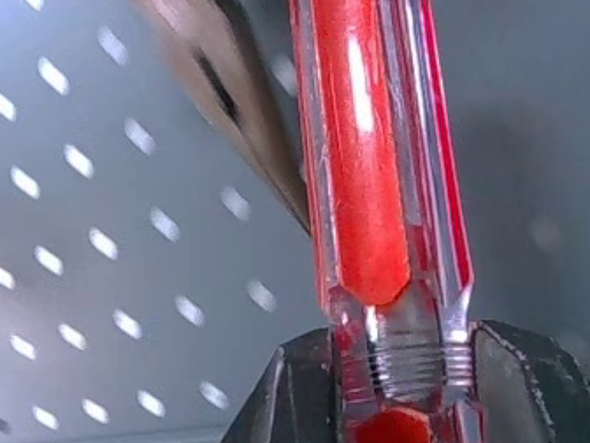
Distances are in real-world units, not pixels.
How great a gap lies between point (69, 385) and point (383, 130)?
0.483 feet

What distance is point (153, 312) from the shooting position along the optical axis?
18.9cm

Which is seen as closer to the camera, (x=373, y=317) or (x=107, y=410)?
(x=373, y=317)

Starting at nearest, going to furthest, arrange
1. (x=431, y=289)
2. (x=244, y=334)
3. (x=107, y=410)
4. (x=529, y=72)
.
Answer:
(x=431, y=289)
(x=529, y=72)
(x=244, y=334)
(x=107, y=410)

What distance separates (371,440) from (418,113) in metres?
0.05

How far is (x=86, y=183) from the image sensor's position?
7.48 inches

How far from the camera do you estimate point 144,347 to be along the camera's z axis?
19.3cm

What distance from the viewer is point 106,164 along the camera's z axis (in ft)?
0.61

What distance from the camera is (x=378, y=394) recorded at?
0.305 feet

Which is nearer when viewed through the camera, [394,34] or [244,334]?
[394,34]

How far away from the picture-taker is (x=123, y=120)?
0.589 feet

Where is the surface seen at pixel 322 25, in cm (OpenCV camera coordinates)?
(0.4, -3.0, 10.9)

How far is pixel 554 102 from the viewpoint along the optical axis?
0.466ft

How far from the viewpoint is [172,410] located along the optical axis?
0.19 meters

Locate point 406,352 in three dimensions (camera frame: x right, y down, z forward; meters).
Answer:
(0.015, 0.018, 0.094)

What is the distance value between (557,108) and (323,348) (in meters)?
0.08

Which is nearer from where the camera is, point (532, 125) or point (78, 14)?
point (532, 125)

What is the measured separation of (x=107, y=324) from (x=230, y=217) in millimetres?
54

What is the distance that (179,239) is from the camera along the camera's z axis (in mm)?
180

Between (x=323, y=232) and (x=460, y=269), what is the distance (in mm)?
21

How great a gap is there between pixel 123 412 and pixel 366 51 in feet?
0.45

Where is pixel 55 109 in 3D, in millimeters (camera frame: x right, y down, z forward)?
(-62, -29, 189)

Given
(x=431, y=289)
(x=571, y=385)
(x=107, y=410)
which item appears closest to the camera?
(x=571, y=385)
